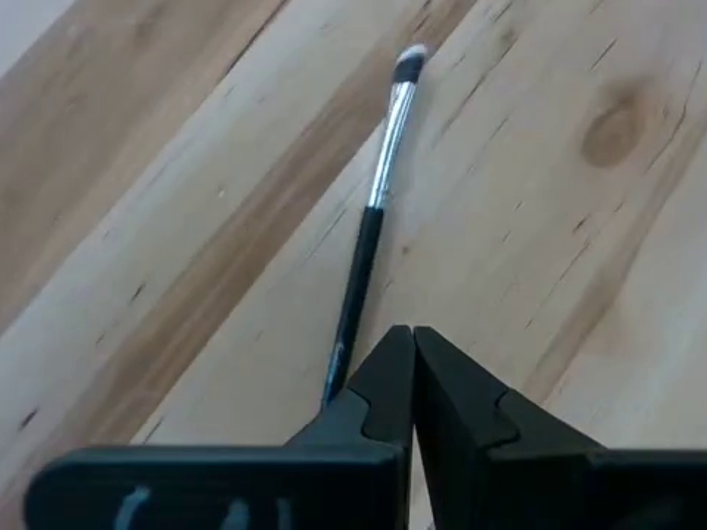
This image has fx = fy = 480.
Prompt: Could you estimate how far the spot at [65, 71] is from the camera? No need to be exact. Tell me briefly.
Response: Depth: 0.13 m.

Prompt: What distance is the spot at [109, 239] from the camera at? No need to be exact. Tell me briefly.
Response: Maybe 0.13 m.

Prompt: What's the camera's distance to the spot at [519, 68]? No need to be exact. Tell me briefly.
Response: The spot at [519, 68] sits about 0.16 m away.

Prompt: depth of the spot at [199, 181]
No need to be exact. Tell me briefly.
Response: It's about 0.14 m away.

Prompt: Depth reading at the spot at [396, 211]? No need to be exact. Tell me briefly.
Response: It's 0.15 m away.

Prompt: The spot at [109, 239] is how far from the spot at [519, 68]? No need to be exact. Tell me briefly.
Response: It's about 0.14 m.

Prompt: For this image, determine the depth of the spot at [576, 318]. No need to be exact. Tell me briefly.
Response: About 0.16 m from the camera.

